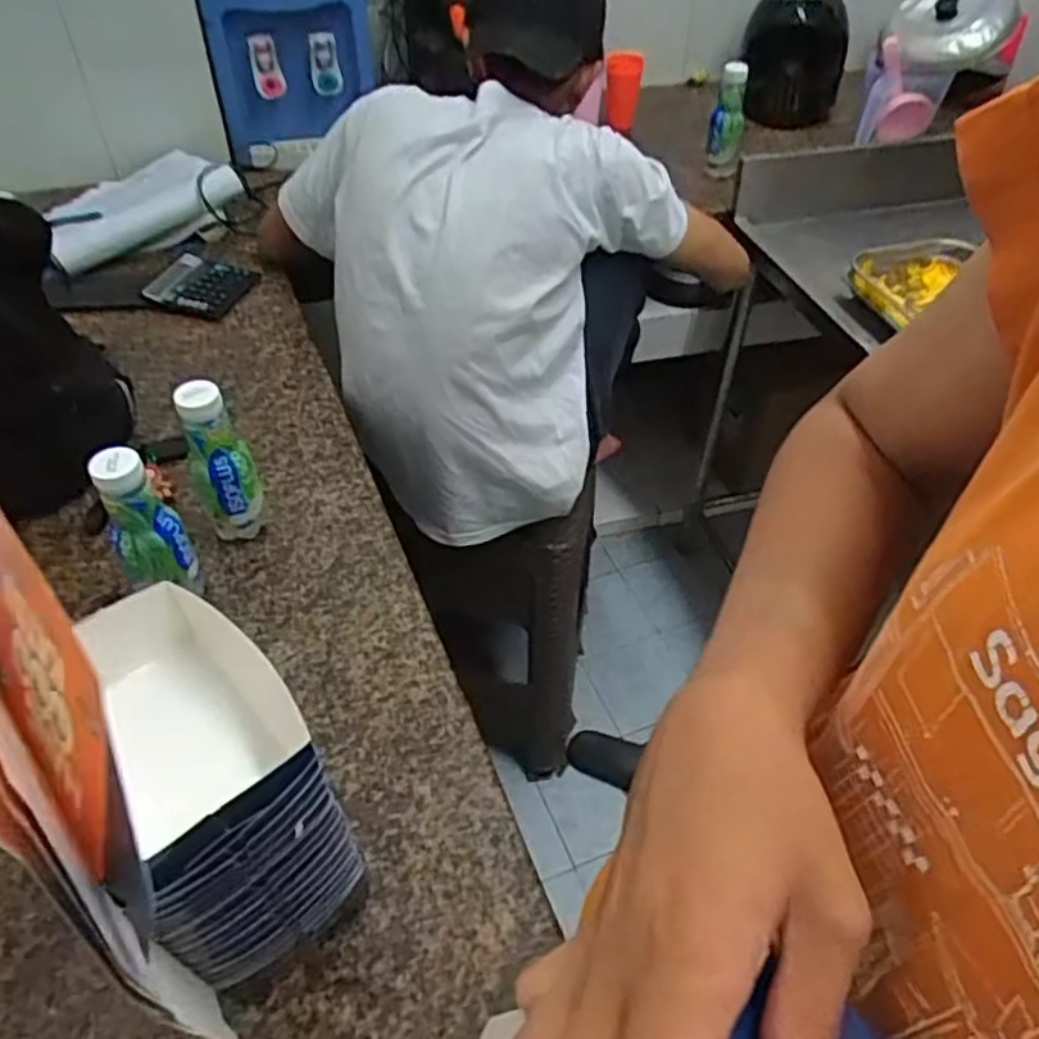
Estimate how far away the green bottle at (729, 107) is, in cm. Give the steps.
Opposite edges: (737, 60), (719, 168)
Real span ≈ 17.9 cm
Span in the image = √((737 - 719)² + (168 - 60)²) = 109 px
Focal length ≈ 810 px
Distance = focal length × real span / span in the image = 810 × 17.9 / 109 = 133.0 cm
